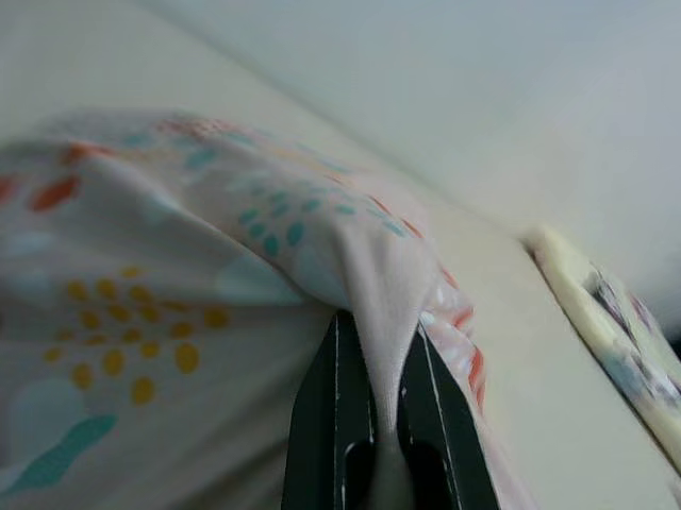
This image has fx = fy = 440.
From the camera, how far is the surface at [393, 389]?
Looks like 75 mm.
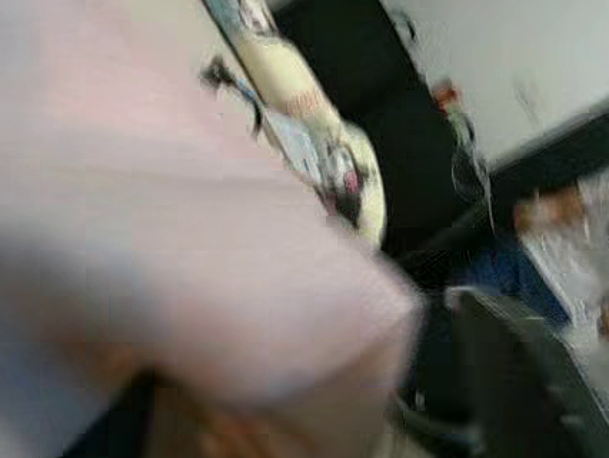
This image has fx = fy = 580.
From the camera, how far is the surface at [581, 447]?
Looks like 71 mm.
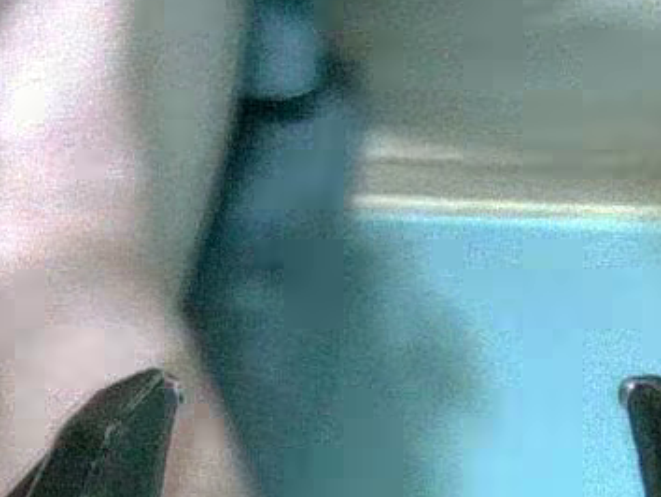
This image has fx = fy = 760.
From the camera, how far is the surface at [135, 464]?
Looks like 94 mm.
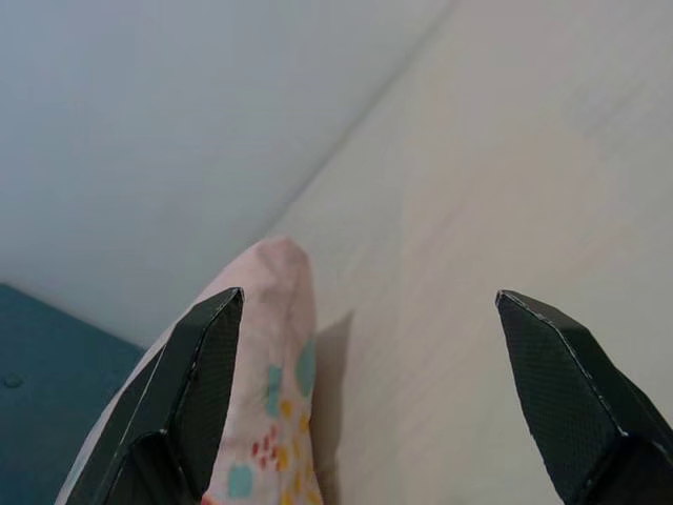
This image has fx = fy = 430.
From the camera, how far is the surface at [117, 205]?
Looks like 894 mm.
